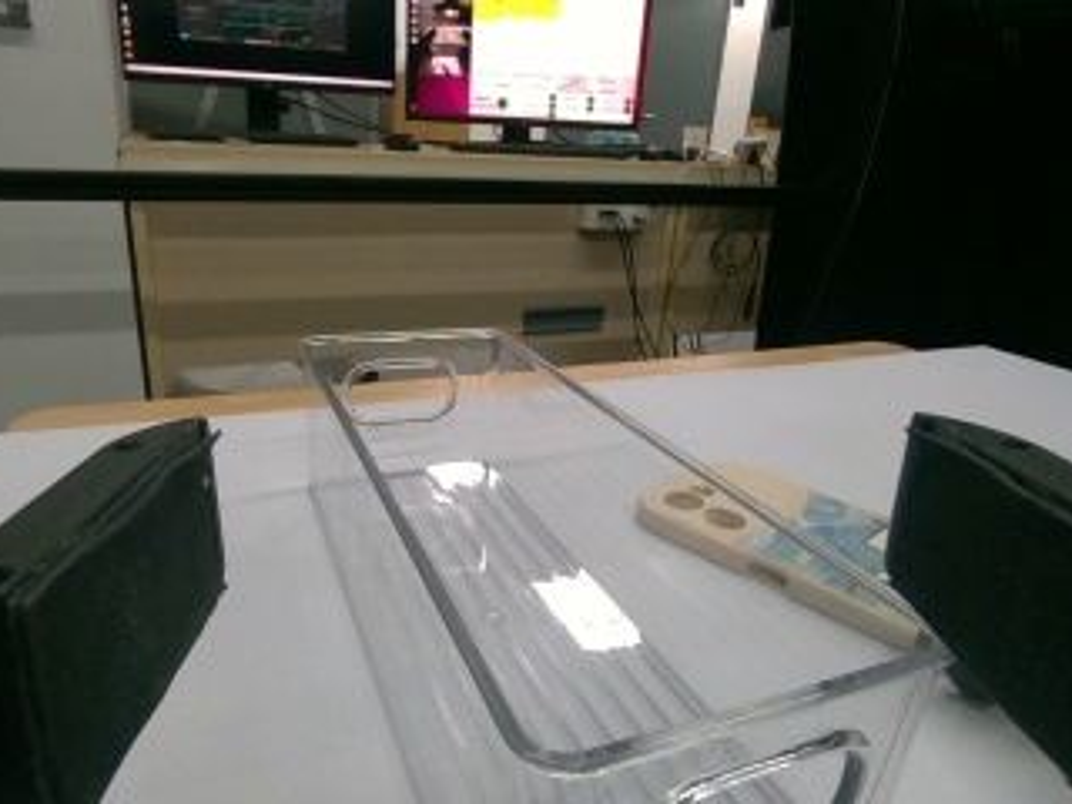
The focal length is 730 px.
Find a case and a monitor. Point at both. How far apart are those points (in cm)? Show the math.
Case: at (604, 671), depth ~ 23.9 cm
Monitor: at (517, 65), depth ~ 180.3 cm
Offset in the image plane ~ 92.8 cm
Depth offset = 180.3 - 23.9 = 156.4 cm
Straight-line distance = sqrt(offset in the image plane**2 + depth offset**2) = sqrt(92.8**2 + 156.4**2) = 181.9 cm
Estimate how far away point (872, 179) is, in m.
1.432
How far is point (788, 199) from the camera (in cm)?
143.0
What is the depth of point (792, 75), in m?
1.431
